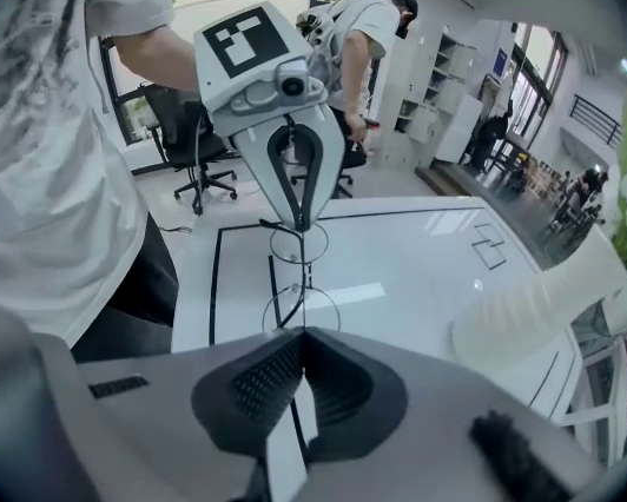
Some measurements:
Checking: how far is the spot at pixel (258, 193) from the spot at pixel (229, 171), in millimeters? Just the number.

444

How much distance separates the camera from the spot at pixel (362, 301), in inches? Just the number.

9.5

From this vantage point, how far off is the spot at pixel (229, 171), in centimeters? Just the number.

168.4

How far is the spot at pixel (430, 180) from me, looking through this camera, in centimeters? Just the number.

208.7

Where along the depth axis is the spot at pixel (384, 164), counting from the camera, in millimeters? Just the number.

2159

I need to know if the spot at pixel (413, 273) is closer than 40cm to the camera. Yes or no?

Yes

